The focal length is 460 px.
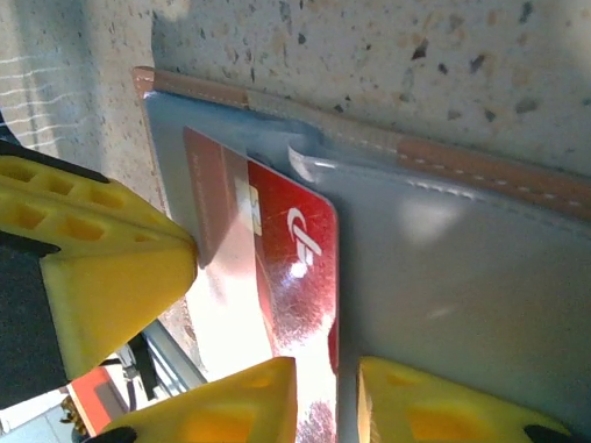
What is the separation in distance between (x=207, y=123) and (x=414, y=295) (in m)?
0.060

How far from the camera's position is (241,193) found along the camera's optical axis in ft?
0.323

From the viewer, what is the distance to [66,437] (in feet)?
9.541

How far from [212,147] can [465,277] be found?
0.063 meters

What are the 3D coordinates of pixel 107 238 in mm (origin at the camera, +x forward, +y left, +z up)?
(114, 46, -4)

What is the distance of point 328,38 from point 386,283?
0.042m

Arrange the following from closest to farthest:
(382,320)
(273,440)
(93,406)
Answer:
(273,440) → (382,320) → (93,406)

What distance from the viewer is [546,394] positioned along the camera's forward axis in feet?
0.205

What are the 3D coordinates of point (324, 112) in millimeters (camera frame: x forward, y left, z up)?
(82, -5, 20)

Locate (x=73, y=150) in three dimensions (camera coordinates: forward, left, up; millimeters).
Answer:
(277, 132, 42)

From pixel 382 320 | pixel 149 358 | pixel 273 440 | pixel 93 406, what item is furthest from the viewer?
pixel 93 406

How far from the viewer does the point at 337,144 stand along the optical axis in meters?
0.080

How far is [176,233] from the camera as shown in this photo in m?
0.129

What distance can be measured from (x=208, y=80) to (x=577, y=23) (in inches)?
3.37

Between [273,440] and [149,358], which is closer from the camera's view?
[273,440]

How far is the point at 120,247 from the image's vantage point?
4.43 inches

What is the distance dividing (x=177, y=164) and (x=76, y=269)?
0.037m

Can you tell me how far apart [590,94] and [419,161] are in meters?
0.024

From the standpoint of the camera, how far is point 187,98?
0.119 m

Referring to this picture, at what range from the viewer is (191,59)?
0.117 m

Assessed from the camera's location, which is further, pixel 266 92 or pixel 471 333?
pixel 266 92

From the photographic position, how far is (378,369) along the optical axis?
3.22 inches

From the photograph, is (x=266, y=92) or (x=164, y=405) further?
(x=266, y=92)
